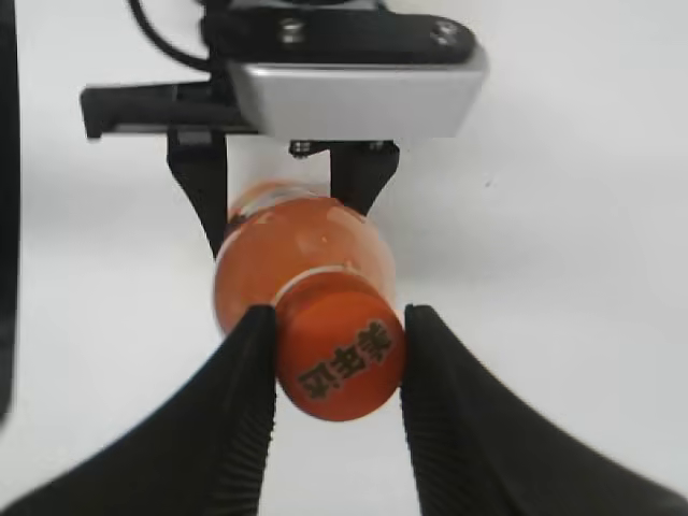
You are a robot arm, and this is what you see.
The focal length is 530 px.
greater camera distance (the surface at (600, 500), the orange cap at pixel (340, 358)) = orange cap at pixel (340, 358)
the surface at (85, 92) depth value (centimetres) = 20
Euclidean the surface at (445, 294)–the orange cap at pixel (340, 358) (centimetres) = 27
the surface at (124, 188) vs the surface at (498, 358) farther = surface at (498, 358)
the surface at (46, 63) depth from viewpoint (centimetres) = 30
